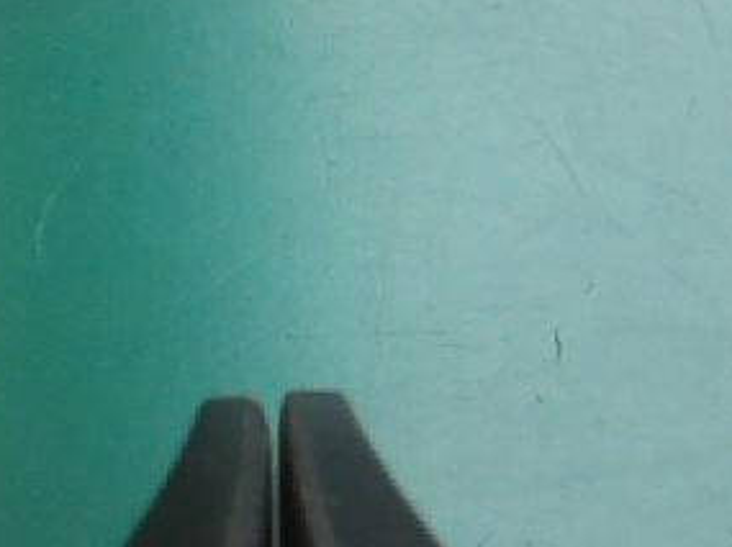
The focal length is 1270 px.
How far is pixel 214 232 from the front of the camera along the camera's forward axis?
283 mm

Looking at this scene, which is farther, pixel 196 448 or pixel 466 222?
pixel 466 222

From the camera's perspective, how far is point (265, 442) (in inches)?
4.16

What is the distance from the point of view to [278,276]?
0.914ft

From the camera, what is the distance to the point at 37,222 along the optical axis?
0.927 feet

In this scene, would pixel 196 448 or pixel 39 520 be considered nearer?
pixel 196 448

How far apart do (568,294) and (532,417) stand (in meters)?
0.03

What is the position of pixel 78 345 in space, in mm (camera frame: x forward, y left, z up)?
(270, 61, -15)

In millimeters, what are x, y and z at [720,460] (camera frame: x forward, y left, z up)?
(265, -70, -37)

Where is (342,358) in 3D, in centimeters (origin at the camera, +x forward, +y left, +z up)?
(27.1, 0.5, -1.8)

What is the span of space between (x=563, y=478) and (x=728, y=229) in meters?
0.07

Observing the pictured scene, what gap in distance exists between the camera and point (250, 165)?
11.44 inches

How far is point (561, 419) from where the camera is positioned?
0.876 ft

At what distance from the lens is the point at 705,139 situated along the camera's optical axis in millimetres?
297

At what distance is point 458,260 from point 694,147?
0.204ft

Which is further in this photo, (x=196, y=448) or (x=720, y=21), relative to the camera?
(x=720, y=21)

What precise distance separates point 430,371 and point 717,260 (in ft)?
0.22

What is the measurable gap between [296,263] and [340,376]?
0.03 m

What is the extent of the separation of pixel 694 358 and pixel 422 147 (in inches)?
2.93

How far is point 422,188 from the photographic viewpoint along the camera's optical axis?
0.29 metres

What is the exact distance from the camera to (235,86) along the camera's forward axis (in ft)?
0.98
